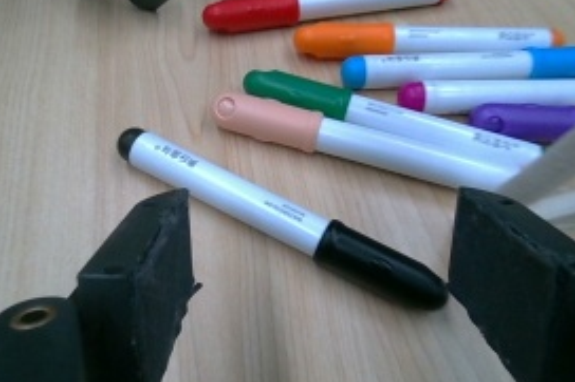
Q1. What's your best estimate of how long the white marker @ (341, 247) is? A rough figure will do.
A1. 5 in

Q2. Identify the one closer to the camera: the orange pen or the green marker @ (493, 150).
A2. The green marker

Q3. What's the distance to the white marker @ (341, 247) from the camera position? A rough figure will do.
A3. 6 in

